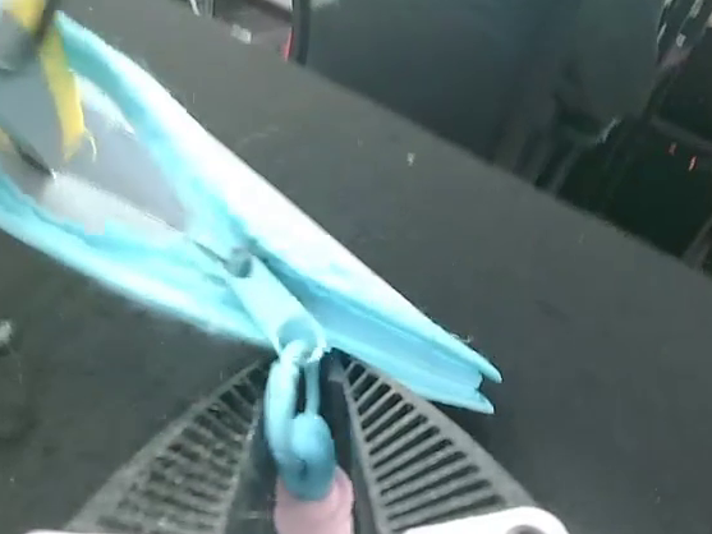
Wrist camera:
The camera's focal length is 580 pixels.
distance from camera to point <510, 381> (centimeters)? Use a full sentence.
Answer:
The distance between the lens and point <510, 381> is 30.5 cm.
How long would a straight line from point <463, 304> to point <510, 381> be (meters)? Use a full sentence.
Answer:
Point <510, 381> lies at a distance from point <463, 304> of about 0.055 m.
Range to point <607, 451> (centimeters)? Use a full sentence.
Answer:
The z-distance from the camera to point <607, 451> is 28.6 cm.
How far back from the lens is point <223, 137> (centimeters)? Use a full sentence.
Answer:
Point <223, 137> sits 41.5 cm from the camera.
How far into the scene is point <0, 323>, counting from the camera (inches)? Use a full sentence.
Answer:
The range from the camera to point <0, 323> is 10.3 in.
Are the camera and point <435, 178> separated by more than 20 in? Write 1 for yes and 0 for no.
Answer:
0
